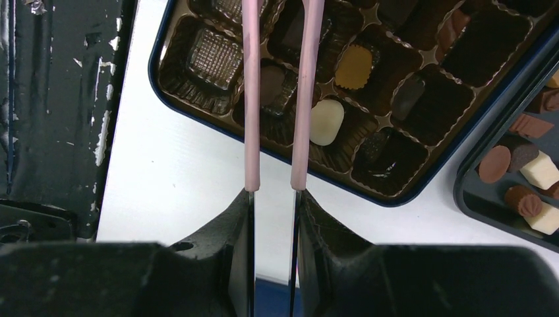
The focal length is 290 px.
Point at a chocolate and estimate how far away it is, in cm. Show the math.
Pixel: (523, 199)
Opposite edges: (509, 188), (538, 213)
Size in the image = sqrt((538 - 509)^2 + (213 - 188)^2) = 38 px
Actual size ≈ 3.5 cm
Distance = focal length * actual size / size in the image = 290 * 3.5 / 38 = 26.7 cm
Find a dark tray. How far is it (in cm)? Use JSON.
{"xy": [196, 54], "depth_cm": 19.0}
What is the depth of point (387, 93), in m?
0.180
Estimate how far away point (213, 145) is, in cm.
22.6
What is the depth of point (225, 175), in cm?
23.8
